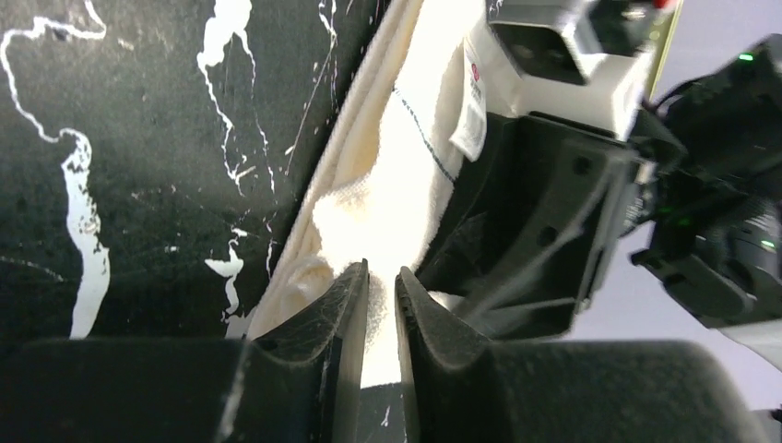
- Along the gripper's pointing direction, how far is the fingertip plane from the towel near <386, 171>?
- ~3.3 cm
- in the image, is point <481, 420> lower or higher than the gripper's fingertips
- lower
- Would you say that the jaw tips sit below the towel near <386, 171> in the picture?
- yes
